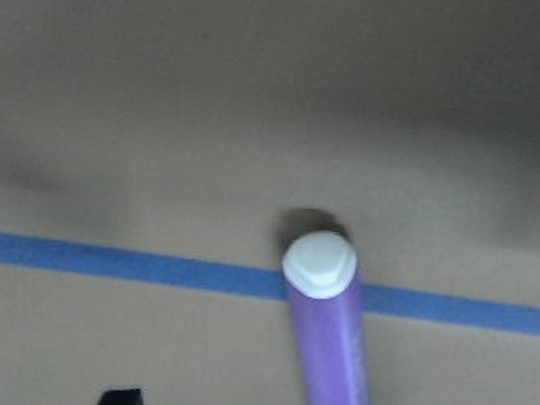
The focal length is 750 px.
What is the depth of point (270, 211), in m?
0.160
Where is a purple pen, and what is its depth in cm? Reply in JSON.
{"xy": [322, 275], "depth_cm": 15.9}
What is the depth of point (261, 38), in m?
0.133
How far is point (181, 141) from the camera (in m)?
0.148
